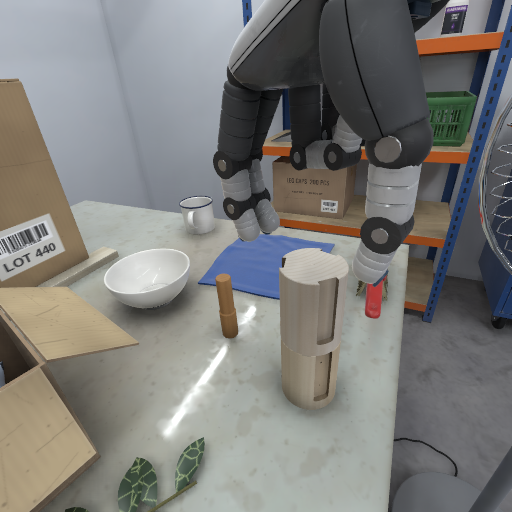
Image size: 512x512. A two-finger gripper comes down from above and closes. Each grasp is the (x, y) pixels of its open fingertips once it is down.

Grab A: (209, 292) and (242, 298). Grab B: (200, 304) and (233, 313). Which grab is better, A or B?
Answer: A

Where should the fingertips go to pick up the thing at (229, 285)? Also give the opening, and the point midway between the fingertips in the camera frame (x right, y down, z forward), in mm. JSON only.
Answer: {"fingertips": [[210, 297], [240, 293]], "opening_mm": 44, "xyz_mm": [-45, 59, 456]}

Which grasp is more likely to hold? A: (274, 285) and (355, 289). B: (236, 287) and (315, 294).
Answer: A

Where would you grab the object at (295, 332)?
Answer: [[271, 286], [357, 291]]

